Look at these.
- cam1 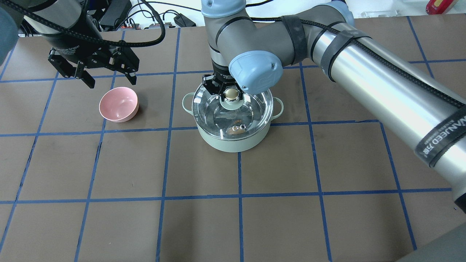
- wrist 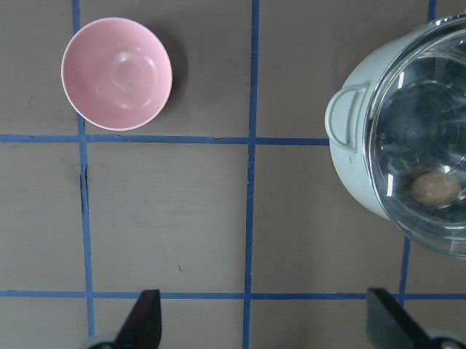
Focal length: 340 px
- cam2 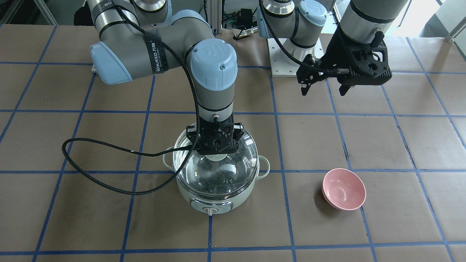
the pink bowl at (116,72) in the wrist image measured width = 5 inches
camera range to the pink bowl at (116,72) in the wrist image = 18 inches
